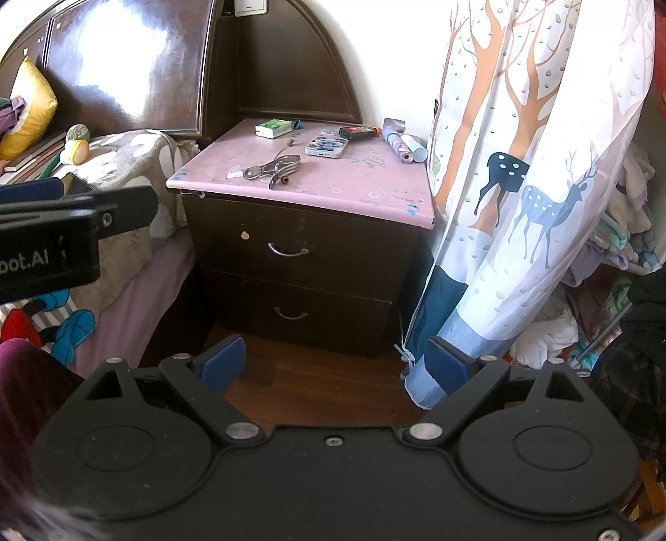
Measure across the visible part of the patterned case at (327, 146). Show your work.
Actual span ≈ 8.4 cm
Edge pixels: (305, 146), (346, 146)
Apparent span = 346 - 305 = 41 px
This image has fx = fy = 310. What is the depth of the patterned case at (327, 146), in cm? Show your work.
Depth = focal length × actual span / apparent span = 310 × 8.4 / 41 = 63.5 cm
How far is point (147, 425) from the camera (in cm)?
5.1
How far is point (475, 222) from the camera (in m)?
0.434
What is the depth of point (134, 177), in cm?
49.0
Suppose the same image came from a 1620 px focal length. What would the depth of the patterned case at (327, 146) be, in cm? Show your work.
Depth = focal length × actual span / apparent span = 1620 × 8.4 / 41 = 331.9 cm
